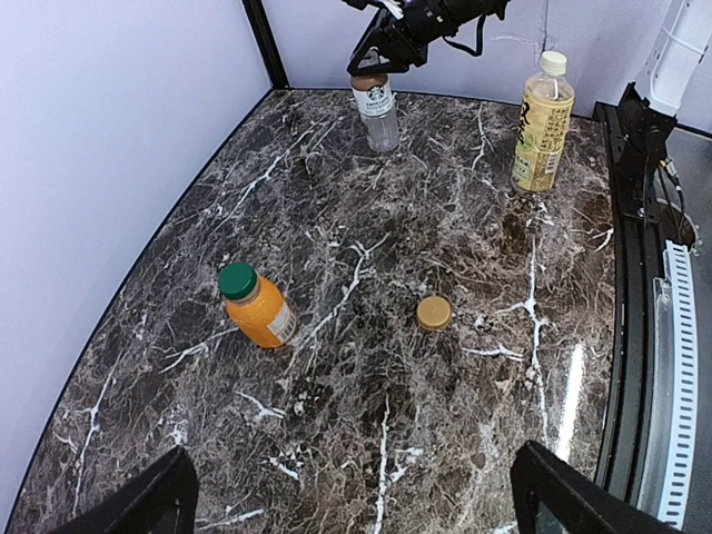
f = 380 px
The tan-brown cap at column 434, row 308 sits 42.5 cm from the camera.
Measured from the camera, the slim yellow bottle at column 547, row 105 is 36.8 cm away.
In reality, the tan-brown cap at column 434, row 308 is 3.8 cm wide.
The true width of the short orange bottle at column 258, row 308 is 5.7 cm.
The span of the dark green cap at column 238, row 277 from edge to edge is 3.9 cm.
The direct distance between the tan-brown cap at column 434, row 308 and the slim yellow bottle at column 547, row 105 works out to 27.2 cm.
In the real scene, the dark green cap at column 238, row 277 and the short orange bottle at column 258, row 308 are separated by 3.9 cm, point to point.
